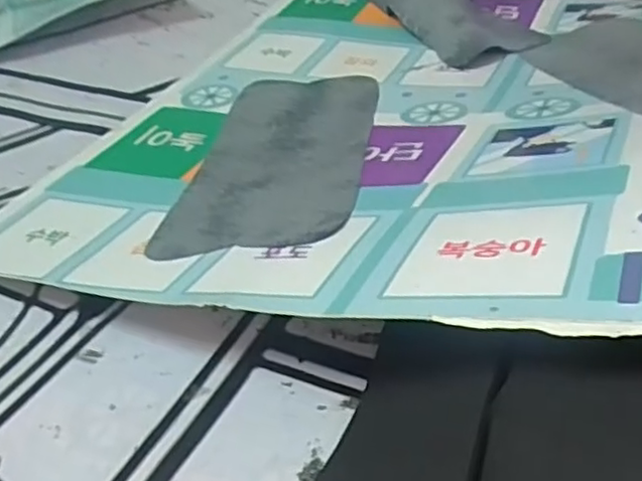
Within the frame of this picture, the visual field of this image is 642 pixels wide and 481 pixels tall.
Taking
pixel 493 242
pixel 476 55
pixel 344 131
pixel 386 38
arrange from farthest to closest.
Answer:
1. pixel 386 38
2. pixel 476 55
3. pixel 344 131
4. pixel 493 242

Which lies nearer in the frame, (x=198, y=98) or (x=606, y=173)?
(x=606, y=173)

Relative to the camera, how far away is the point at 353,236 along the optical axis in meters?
0.29

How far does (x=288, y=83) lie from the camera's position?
0.51m

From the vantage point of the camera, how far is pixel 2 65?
0.60 m

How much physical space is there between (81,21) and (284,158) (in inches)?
14.77

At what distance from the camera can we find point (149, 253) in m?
0.32

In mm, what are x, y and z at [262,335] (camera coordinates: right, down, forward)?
(-27, 44, 315)

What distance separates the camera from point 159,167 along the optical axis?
1.358 feet

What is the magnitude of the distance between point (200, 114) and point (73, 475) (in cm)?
27.9

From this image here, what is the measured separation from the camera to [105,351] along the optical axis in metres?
0.32

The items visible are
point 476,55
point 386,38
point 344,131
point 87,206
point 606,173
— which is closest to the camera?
point 606,173

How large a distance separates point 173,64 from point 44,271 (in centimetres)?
29.5

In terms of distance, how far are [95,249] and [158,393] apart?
87 mm

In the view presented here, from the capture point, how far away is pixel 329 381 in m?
0.29

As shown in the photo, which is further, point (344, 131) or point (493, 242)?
point (344, 131)

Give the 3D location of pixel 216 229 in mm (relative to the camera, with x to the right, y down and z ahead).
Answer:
(-50, -5, 329)

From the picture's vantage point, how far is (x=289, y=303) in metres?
0.25

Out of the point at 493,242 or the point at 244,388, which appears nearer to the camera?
the point at 493,242

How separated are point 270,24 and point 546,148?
35.7cm

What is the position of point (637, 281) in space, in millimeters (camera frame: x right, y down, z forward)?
(93, 12, 201)

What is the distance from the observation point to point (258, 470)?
26.0 centimetres
